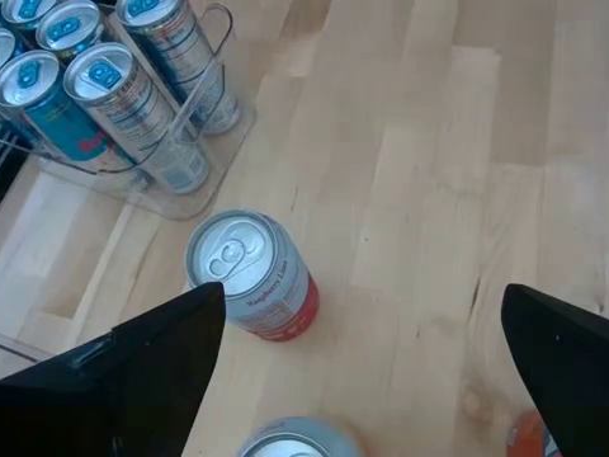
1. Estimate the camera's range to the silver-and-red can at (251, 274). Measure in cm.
23 cm.
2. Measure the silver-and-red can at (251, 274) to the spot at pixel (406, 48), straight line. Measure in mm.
321 mm.
